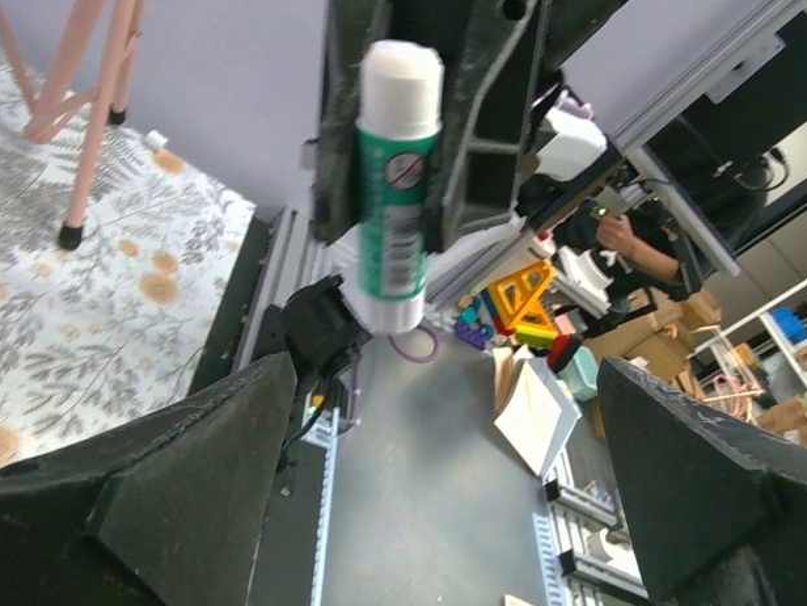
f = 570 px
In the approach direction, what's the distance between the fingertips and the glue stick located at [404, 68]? 3.4 cm
